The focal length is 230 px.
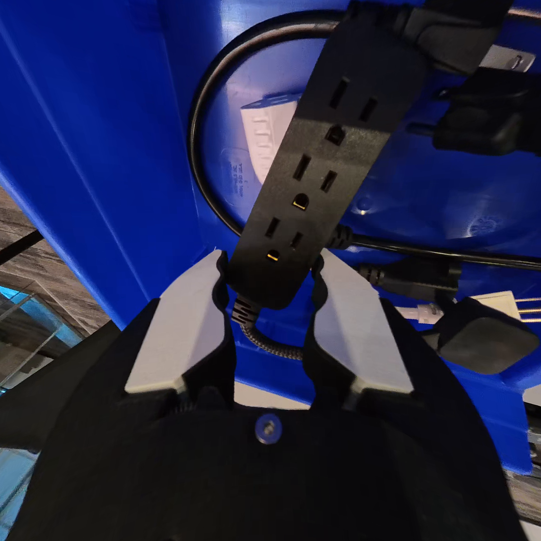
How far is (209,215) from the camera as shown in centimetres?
19.6

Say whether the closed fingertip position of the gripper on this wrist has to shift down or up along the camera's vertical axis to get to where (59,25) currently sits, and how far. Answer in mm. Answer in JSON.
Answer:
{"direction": "up", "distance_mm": 78}

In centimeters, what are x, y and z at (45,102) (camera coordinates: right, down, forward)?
(-8.5, -6.3, 8.6)

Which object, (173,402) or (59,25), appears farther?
(59,25)

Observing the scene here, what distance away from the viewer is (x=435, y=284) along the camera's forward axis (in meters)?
0.150

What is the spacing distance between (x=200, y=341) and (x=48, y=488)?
0.132 ft

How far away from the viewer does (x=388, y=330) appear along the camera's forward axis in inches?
3.00

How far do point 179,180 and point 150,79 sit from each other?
0.057 meters

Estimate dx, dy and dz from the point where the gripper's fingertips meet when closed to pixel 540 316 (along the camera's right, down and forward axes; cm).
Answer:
(17.8, 4.1, 0.7)

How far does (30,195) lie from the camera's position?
90 millimetres

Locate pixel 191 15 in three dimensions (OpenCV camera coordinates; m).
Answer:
(-0.039, -0.126, 0.112)

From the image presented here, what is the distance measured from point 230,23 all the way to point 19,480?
613.4 centimetres

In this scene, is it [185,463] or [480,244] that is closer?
[185,463]

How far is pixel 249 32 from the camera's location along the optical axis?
106 mm

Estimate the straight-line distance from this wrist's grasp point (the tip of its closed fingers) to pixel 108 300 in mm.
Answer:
103

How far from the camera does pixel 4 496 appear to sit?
3.367m

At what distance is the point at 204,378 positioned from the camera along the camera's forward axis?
0.218 feet

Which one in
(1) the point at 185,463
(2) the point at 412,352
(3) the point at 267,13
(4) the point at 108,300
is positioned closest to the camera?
(1) the point at 185,463

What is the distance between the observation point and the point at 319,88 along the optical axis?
0.084 metres

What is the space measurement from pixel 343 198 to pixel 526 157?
0.103m

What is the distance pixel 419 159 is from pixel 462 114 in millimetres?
42

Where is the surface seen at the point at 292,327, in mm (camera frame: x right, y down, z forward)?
(18, 49, 192)

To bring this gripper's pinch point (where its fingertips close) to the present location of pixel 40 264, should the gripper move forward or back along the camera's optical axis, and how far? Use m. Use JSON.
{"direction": "forward", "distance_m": 1.881}

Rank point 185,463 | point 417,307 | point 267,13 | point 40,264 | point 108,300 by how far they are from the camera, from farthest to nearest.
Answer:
point 40,264
point 417,307
point 108,300
point 267,13
point 185,463

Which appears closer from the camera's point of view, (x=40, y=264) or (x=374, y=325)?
(x=374, y=325)

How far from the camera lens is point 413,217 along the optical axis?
15.0cm

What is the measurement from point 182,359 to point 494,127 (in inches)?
5.08
